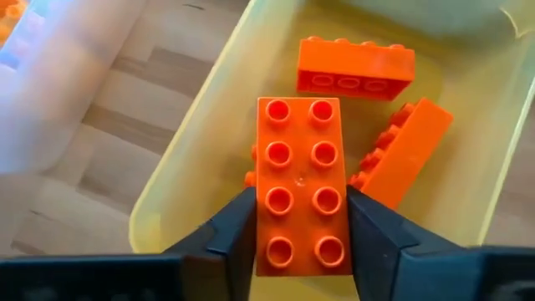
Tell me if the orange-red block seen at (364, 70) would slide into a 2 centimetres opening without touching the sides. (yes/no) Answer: no
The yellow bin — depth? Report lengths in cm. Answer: 15.9 centimetres
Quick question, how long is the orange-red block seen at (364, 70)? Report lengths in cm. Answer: 6.4 centimetres
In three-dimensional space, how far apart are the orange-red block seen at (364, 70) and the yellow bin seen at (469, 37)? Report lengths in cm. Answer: 6.9 centimetres
